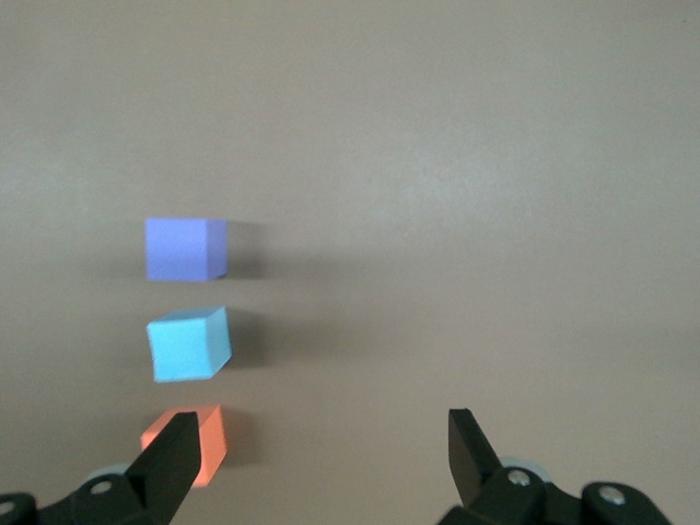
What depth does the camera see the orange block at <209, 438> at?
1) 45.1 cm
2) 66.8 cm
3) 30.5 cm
1
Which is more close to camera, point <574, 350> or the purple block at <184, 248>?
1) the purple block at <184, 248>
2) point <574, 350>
1
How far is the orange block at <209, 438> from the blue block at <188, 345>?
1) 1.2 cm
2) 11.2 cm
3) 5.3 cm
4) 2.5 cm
2
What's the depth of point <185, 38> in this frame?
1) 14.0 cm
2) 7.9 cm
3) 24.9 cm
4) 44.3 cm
4
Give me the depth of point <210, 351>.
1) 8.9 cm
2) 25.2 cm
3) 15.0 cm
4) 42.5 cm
4
